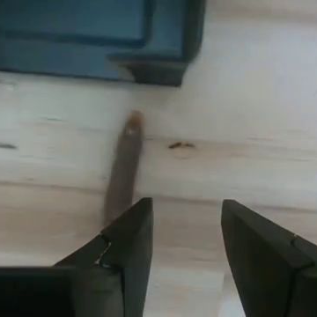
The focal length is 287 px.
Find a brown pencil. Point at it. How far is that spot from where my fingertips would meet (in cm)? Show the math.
Where the fingertips would meet: pixel (188, 208), depth ≈ 10.9 cm
Brown pencil: pixel (122, 167), depth ≈ 12.5 cm
Ahead = object depth − fingertip depth = 12.5 − 10.9 = 1.6 cm
Right of the fingertips ≈ -2.7 cm
Down from the fingertips ≈ -1.5 cm
Total distance = √(ahead² + right² + down²) = √(1.6² + (-2.7)² + (-1.5)²) = 3.5 cm
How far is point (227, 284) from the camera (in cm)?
13.6
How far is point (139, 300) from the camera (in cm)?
7.9
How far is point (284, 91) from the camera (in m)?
0.119
